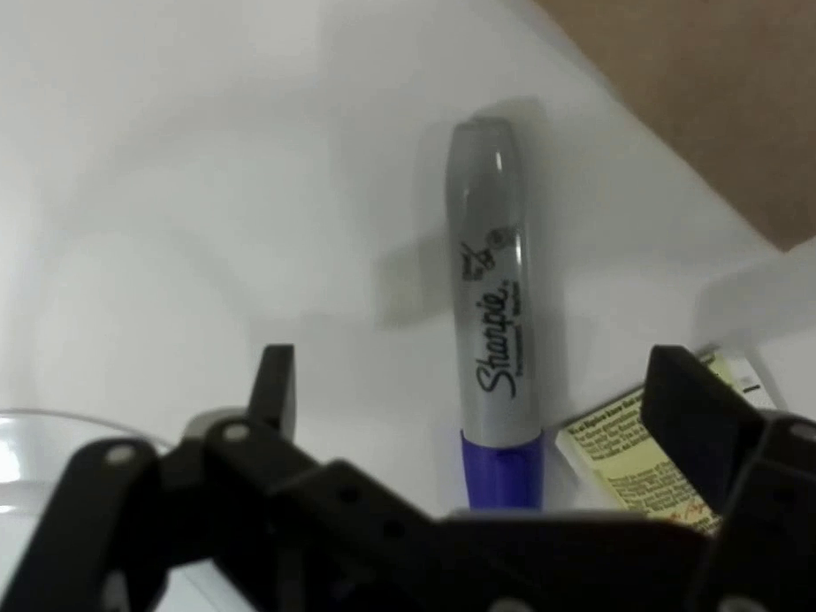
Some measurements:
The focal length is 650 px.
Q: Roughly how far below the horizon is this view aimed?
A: approximately 65°
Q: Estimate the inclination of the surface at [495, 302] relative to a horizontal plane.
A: approximately 9°
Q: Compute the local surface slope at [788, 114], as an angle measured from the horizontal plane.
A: approximately 1°
